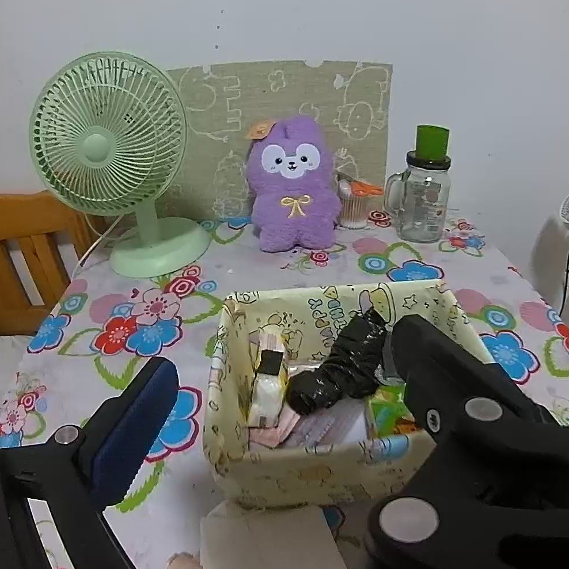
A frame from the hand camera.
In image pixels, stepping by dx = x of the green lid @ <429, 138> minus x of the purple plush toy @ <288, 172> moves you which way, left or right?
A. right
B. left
A
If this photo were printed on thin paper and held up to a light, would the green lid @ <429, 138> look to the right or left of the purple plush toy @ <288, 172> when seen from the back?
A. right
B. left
B
